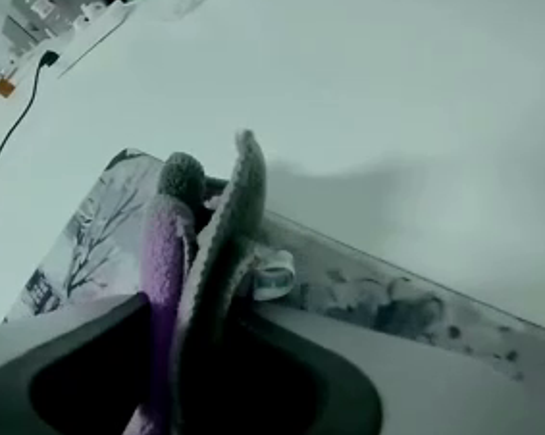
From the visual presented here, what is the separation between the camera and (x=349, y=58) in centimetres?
16.0

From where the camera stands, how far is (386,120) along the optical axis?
13.7 cm

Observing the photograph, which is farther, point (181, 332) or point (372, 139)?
point (372, 139)

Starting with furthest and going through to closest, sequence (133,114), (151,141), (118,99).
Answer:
(118,99)
(133,114)
(151,141)

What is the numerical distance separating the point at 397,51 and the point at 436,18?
36mm

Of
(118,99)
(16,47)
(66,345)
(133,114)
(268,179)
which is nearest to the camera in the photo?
(66,345)

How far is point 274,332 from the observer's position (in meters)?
0.085

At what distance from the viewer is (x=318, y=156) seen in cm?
14.4

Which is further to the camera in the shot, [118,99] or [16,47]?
[16,47]

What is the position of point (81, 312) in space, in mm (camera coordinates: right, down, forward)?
(-58, 34, 80)

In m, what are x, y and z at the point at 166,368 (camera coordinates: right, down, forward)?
(-0.034, 0.054, 0.095)

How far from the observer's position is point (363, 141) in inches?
5.41

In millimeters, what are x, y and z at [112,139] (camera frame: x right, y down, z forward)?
(-144, -68, 230)

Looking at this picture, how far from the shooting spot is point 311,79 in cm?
16.6

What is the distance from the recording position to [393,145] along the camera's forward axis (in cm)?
13.1

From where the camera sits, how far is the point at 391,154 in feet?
0.425

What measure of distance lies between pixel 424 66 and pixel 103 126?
27.8 centimetres

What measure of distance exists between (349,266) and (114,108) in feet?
0.889

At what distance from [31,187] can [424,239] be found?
1.224 feet

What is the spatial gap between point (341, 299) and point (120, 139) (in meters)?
0.216

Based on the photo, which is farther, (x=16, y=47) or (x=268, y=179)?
(x=16, y=47)

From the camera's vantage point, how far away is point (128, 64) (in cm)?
29.6

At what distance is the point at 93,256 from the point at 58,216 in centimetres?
8.2
